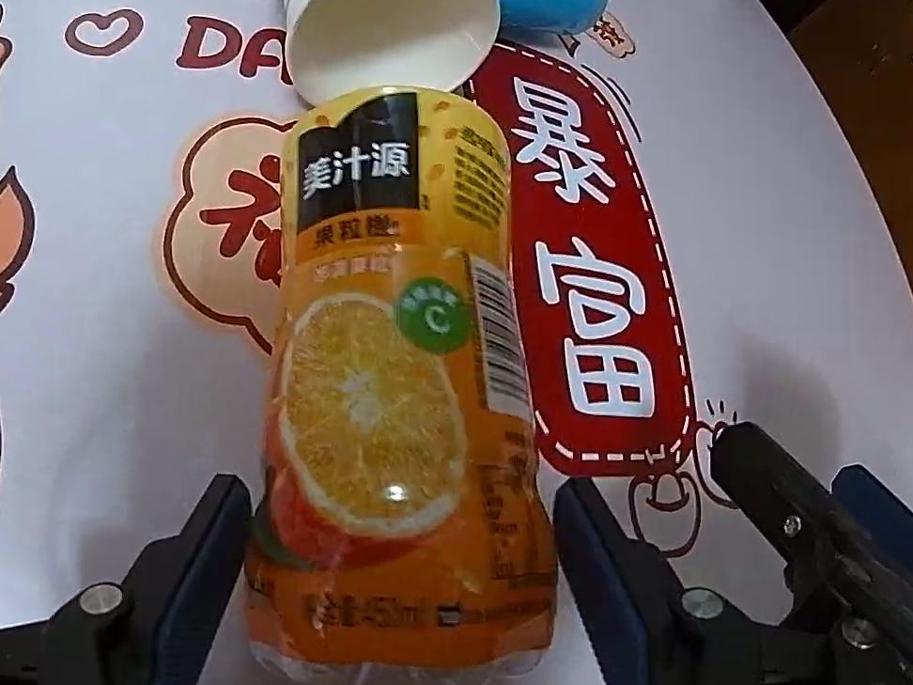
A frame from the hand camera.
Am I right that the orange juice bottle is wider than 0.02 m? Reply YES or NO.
YES

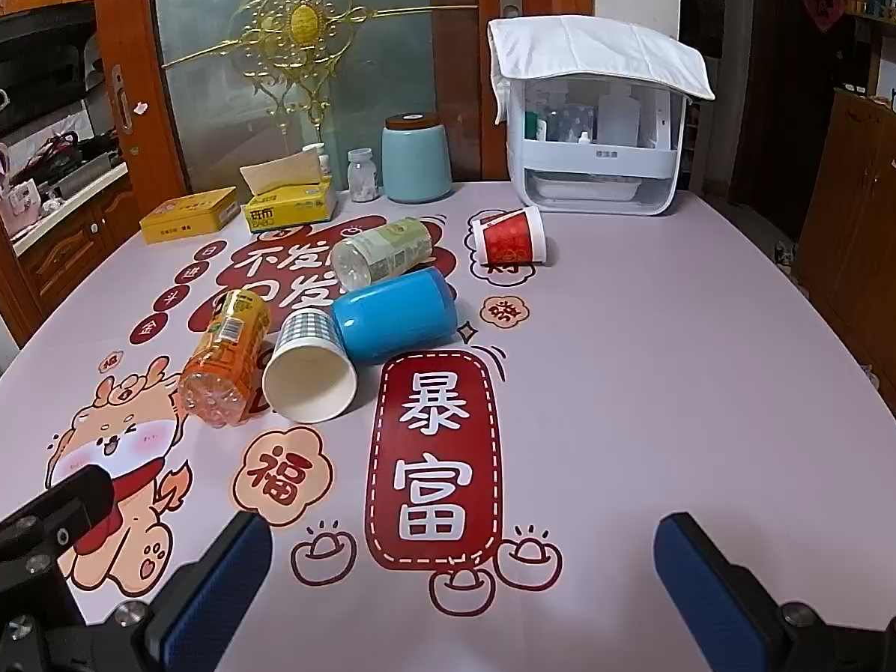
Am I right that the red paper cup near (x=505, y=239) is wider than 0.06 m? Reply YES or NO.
YES

